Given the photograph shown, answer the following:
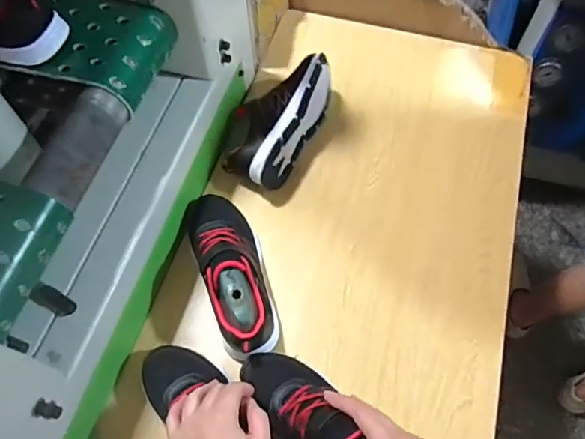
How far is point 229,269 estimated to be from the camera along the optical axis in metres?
0.596

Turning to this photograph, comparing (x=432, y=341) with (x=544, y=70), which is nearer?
(x=432, y=341)

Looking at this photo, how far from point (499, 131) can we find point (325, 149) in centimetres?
28.9

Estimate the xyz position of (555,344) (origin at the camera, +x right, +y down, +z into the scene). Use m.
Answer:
(0.739, 0.351, 1.361)

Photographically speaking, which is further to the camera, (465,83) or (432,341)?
(465,83)

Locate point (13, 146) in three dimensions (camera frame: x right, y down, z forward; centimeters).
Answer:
(-32.8, -8.6, 57.0)

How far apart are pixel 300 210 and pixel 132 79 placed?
30.8cm

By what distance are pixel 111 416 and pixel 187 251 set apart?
0.765 feet

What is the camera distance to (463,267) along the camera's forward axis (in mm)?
704

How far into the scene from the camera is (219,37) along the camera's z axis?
677 millimetres

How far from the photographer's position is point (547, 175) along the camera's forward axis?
1415 mm

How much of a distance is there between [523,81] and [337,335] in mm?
576

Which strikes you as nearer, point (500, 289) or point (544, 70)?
point (500, 289)

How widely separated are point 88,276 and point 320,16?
65.4 cm

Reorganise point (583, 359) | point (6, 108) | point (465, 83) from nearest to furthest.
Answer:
point (6, 108)
point (465, 83)
point (583, 359)

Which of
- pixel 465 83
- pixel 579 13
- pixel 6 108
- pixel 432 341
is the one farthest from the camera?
pixel 579 13

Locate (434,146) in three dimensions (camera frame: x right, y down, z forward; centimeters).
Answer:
(23.3, -12.0, 79.6)

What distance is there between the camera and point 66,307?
20.89 inches

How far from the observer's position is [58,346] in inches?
20.95

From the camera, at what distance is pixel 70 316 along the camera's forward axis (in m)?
0.550

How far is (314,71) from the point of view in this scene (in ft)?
2.470

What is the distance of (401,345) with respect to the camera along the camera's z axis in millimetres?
657

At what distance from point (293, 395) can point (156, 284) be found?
0.246 m
